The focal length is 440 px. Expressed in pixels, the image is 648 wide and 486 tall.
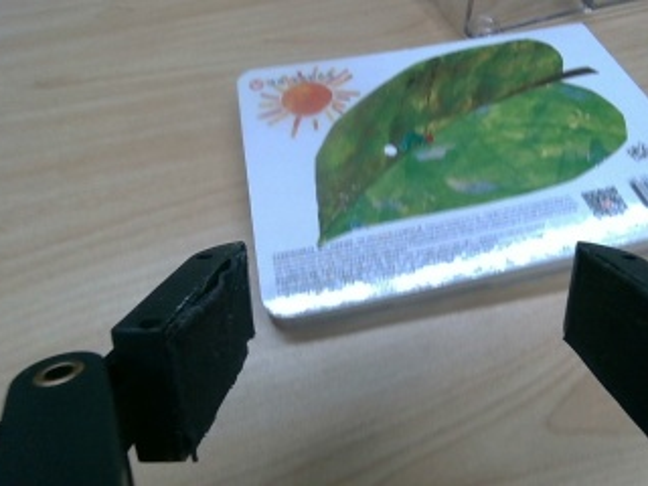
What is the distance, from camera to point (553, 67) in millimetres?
199

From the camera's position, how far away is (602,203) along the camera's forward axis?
159mm

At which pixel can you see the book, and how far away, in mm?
(464, 152), 176 mm

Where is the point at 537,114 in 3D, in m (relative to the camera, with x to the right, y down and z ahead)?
(0.094, -0.056, 0.183)

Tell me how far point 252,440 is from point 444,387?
0.205 ft

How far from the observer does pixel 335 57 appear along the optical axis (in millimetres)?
232

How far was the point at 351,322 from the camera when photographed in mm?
154

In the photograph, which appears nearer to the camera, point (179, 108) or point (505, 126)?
point (505, 126)

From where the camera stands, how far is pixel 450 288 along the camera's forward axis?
0.499 ft

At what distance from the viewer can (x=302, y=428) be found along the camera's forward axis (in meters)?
0.137

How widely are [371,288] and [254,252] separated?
0.049 meters

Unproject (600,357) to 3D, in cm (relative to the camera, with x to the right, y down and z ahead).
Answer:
(5.3, 2.2, 7.9)

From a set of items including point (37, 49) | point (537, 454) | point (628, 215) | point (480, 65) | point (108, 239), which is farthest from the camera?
point (37, 49)

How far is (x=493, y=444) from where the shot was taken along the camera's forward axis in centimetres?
12.9

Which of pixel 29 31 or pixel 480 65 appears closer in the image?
pixel 480 65

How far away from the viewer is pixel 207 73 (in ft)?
0.756

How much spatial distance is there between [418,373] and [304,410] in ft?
0.126

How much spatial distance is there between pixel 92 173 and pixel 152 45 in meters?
0.092
